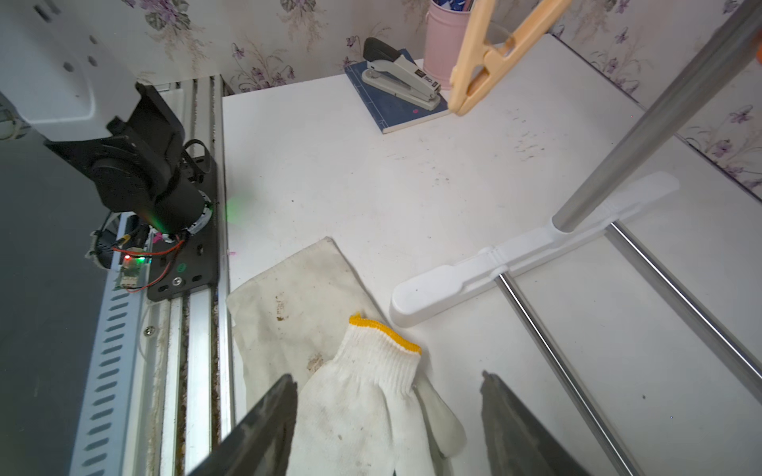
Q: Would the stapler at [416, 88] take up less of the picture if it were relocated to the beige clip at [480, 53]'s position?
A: no
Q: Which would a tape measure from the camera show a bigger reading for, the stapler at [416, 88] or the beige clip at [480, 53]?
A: the stapler
